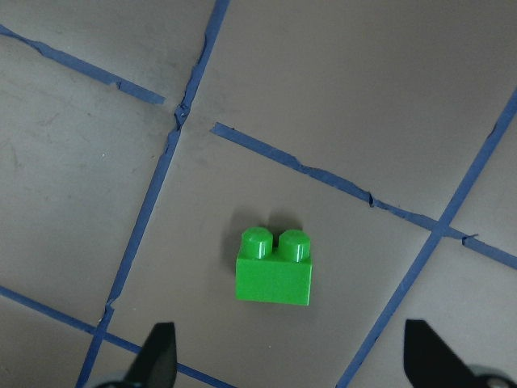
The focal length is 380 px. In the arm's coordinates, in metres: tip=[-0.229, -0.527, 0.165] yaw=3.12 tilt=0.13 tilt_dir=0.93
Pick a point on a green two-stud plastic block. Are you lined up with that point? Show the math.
Green two-stud plastic block: pixel (271, 274)
Where the gripper would land: (290, 220)
Offset right in the image ≈ -0.015 m
Offset up in the image ≈ -0.038 m
Image right, in the arm's axes = (cos(yaw), sin(yaw)) = (cos(3.12), sin(3.12)) = (-1.000, 0.022)
Image up, in the arm's axes = (-sin(yaw), cos(yaw)) = (-0.022, -1.000)
Move = offset right * image right + offset up * image up = -0.015 * (-1.000, 0.022) + (-0.038) * (-0.022, -1.000) = (0.016, 0.038) m
Target = tip + move = (-0.229, -0.527) + (0.016, 0.038) = (-0.213, -0.489) m
Length of the move = sqrt(0.016^2 + 0.038^2) = 0.041 m
Lined up (within 0.02 m)? 0.041 >= 0.02, so no
